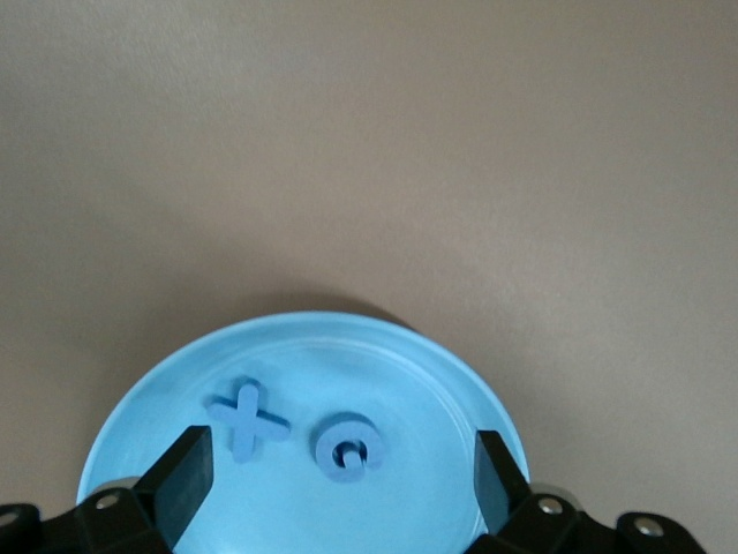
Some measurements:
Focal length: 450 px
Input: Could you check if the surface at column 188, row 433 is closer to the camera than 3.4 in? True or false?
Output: false
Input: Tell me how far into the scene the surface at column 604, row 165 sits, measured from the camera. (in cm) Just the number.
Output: 21
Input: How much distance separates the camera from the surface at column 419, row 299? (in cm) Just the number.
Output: 21
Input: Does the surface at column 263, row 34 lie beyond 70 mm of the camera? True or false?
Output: true
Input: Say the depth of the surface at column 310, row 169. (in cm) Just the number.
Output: 19
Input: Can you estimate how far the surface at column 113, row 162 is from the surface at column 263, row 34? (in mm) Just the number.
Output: 81
